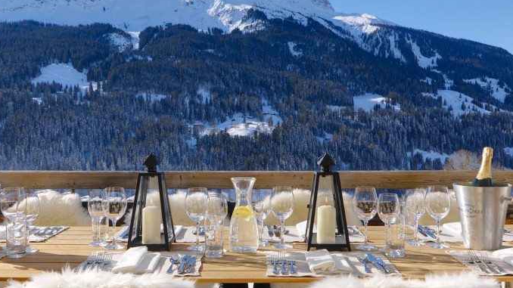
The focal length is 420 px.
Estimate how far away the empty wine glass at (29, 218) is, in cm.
155.2
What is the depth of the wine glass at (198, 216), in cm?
145.4
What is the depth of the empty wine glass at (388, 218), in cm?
142.7
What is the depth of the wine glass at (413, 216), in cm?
160.0
